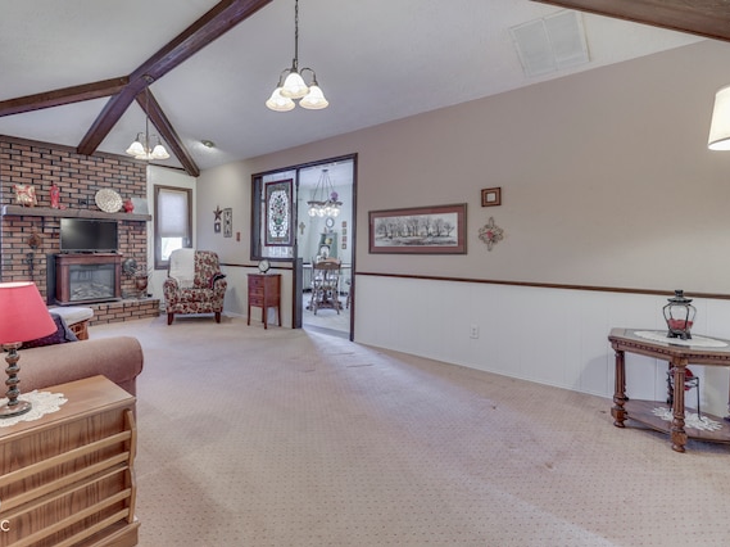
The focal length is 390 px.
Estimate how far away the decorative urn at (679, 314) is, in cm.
243.2
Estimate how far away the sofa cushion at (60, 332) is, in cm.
185.2
